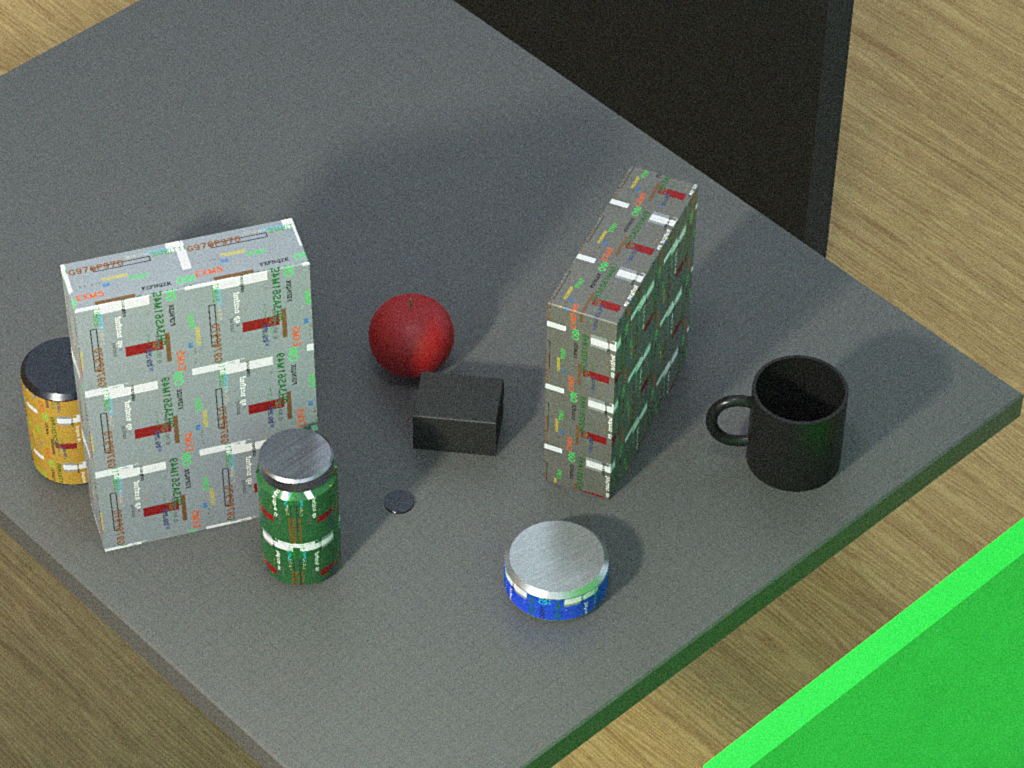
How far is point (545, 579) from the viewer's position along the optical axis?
2.563 m

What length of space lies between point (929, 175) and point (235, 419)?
1682 millimetres

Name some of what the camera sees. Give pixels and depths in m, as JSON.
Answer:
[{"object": "coin", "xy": [398, 502], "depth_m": 2.664}, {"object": "jar", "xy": [298, 506], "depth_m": 2.526}]

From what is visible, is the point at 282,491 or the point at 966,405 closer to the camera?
the point at 282,491

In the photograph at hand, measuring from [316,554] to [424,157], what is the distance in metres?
0.534

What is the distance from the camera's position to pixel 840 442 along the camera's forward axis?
266.8 cm

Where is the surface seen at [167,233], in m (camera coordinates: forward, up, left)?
(2.894, 0.137, 0.313)

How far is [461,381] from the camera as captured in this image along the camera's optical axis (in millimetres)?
2708

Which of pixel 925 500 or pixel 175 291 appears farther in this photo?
pixel 925 500

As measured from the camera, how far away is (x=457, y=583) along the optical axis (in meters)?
2.605

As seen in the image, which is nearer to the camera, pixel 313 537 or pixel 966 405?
pixel 313 537

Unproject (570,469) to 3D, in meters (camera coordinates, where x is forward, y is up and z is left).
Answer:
(2.663, -0.072, -0.049)

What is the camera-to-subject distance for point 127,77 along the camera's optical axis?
9.992ft

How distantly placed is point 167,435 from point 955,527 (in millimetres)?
1330

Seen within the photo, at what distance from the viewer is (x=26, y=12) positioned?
424.8cm

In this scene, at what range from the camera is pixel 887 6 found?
4.273 meters

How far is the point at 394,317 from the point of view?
107.36 inches

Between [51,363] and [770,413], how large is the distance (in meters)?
0.594
